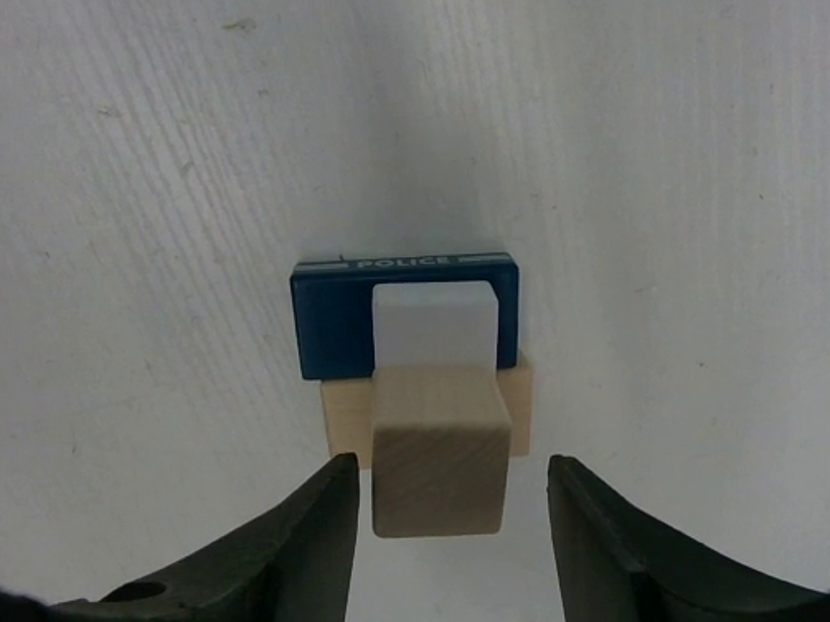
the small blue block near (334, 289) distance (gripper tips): 5.3 cm
